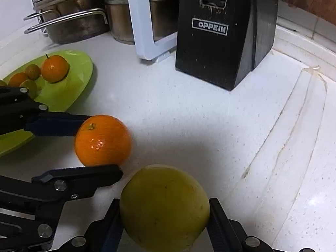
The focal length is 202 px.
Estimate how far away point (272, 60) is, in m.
0.261
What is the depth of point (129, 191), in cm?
9.8
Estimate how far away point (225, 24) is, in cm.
16.4
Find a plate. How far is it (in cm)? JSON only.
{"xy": [77, 81], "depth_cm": 22.2}
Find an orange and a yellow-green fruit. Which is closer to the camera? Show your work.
Orange: pixel (103, 144), depth ~ 12.4 cm
Yellow-green fruit: pixel (164, 208), depth ~ 8.7 cm
Depths: 8.7 < 12.4
Closer: yellow-green fruit
